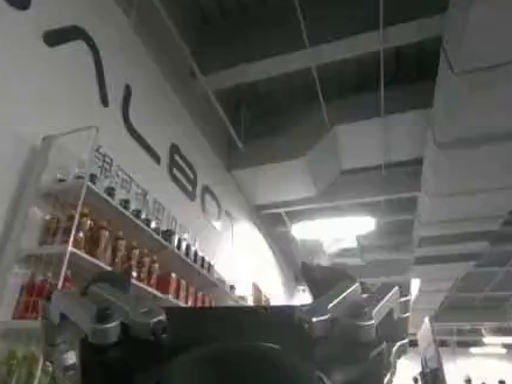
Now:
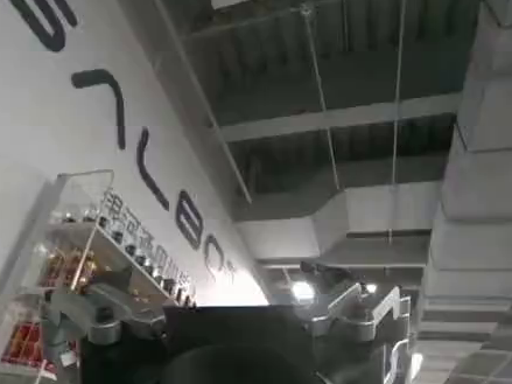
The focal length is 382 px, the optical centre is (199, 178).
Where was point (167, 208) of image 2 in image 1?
[159, 162]
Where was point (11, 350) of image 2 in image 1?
[20, 308]
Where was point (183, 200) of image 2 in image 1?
[175, 153]
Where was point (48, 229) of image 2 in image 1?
[40, 191]
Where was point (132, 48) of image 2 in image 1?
[103, 0]
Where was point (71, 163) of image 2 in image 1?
[54, 122]
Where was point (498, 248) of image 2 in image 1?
[488, 168]
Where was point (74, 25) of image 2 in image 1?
out of view
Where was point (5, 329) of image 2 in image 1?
[11, 290]
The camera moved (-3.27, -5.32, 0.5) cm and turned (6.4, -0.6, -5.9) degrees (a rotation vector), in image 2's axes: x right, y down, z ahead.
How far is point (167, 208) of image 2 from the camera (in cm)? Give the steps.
Same point in image 1: (159, 162)
Lens distortion: small
With the camera's turn undone = (159, 162) rotated by (-6.4, 0.6, 5.9) degrees = (163, 201)
Disparity in y = 201 - 208 = -7 px, too small to triangulate
Depth ≈ 302.0 cm
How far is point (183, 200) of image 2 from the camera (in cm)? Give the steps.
Same point in image 1: (175, 153)
Lens distortion: small
With the camera's turn undone = (175, 153) rotated by (-6.4, 0.6, 5.9) degrees = (180, 194)
Disparity in y = 194 - 200 = -6 px, too small to triangulate
Depth ≈ 330.2 cm
